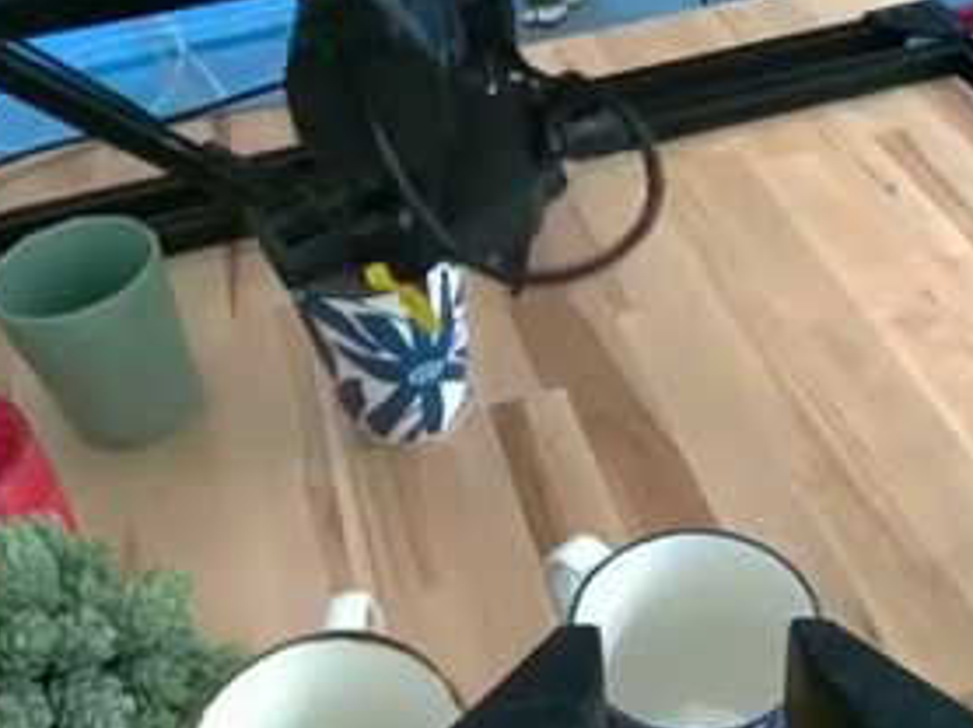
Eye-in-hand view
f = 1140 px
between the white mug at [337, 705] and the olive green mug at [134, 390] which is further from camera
The olive green mug.
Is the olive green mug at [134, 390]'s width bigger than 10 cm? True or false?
False.
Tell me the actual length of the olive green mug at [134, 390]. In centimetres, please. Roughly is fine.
About 12 cm.
